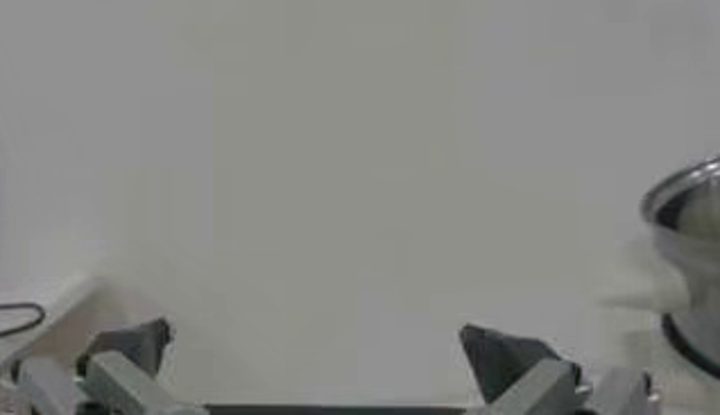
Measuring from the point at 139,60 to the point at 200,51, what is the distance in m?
0.07

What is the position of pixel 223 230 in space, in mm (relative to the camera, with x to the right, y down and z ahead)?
(-143, 23, 766)

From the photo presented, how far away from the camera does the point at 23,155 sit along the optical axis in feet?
2.54

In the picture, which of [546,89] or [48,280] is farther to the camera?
[48,280]

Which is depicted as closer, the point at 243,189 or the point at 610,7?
the point at 610,7

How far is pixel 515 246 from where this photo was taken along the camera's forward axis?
74.0 cm

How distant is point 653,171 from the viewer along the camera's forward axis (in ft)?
2.35

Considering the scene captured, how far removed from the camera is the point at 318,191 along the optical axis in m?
0.75

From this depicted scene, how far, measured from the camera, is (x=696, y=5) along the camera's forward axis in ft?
2.25

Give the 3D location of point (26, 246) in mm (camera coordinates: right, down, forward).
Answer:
(-367, 43, 790)

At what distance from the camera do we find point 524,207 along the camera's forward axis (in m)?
0.73

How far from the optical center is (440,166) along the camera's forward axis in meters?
0.73

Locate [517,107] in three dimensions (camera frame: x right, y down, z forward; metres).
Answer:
(0.147, -0.095, 0.718)

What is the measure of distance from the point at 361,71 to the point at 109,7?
10.64 inches

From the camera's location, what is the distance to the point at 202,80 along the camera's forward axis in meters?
0.74

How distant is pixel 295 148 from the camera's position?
2.445 ft

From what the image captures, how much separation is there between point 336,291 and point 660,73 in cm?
36.8

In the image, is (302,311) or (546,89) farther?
(302,311)

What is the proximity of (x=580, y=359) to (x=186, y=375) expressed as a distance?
400 mm

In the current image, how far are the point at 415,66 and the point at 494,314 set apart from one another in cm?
25.3

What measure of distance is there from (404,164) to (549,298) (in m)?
0.19
